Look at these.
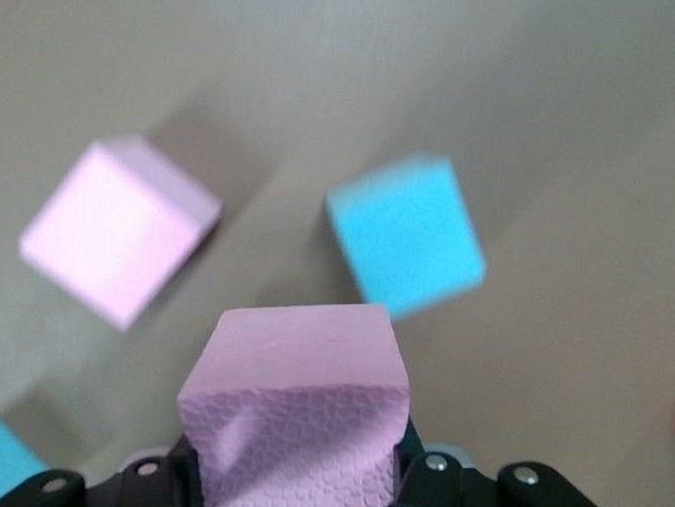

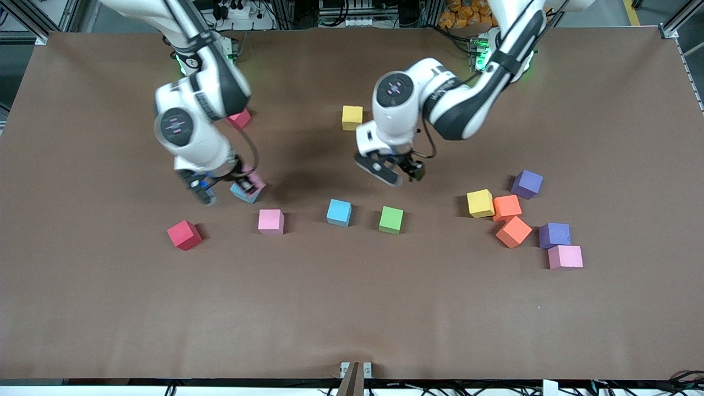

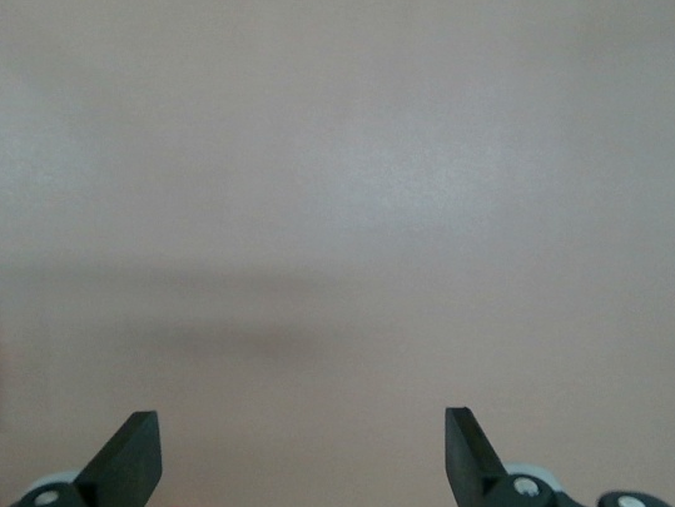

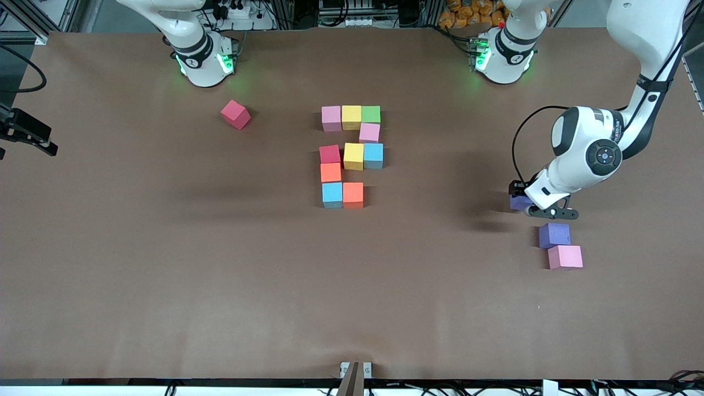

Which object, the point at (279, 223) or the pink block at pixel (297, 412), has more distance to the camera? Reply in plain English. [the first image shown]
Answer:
That would be the point at (279, 223).
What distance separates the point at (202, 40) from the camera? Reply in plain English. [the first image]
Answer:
The depth is 25.7 cm.
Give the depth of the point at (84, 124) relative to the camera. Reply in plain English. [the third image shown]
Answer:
Approximately 61.4 cm.
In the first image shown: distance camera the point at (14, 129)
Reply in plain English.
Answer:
Maybe 26.3 cm.
